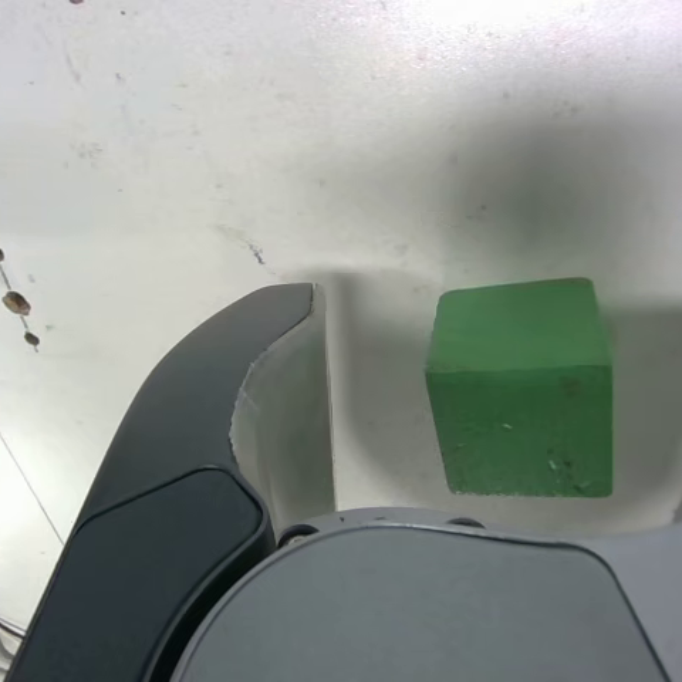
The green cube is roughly 3.8cm across.
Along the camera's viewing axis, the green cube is 12.0cm out.
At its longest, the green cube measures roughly 5.5cm.
